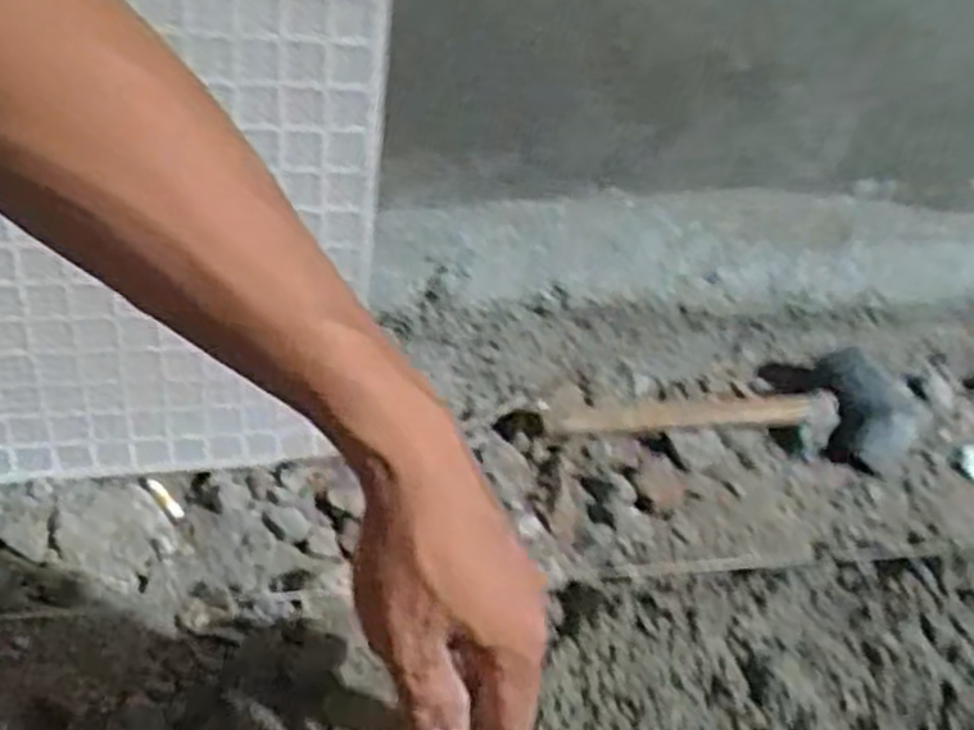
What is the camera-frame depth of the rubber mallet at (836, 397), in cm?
74.4
